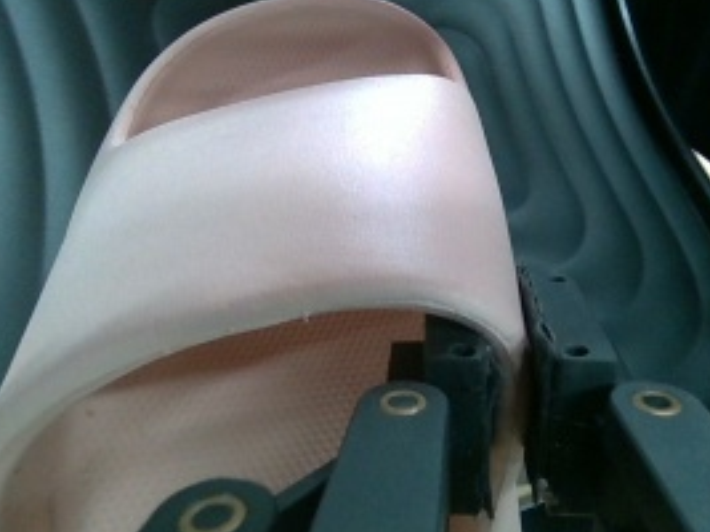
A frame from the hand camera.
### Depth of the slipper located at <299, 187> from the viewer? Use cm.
10.4 centimeters

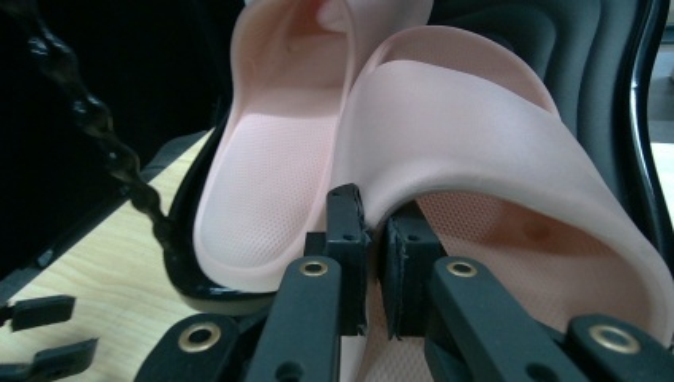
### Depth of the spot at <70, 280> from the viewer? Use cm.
37.2 centimeters

